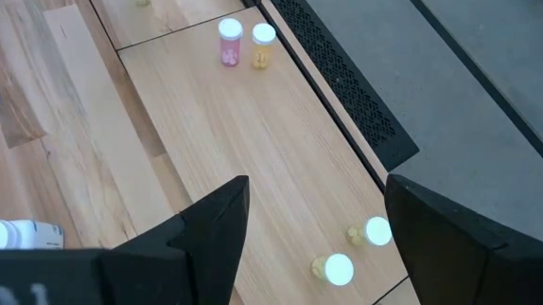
Question: Based on the wrist camera, what up or down move of the end effector aligns it with the white bottle near (x=23, y=234) in inches? Format: JSON Use signs: + is up.
Answer: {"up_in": -5}

Question: Could you estimate how far the pink-pill bottle near (x=231, y=26) is from the fingertips of the gripper in inches? Format: JSON
Answer: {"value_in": 11}

Question: Along the direction of approach, how far does the white bottle near (x=23, y=234) lie ahead of the tips in inches? Format: JSON
Answer: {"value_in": 5}

Question: The white bottle near (x=23, y=234) sits on which side of the fingers, left or right? Format: JSON
Answer: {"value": "left"}

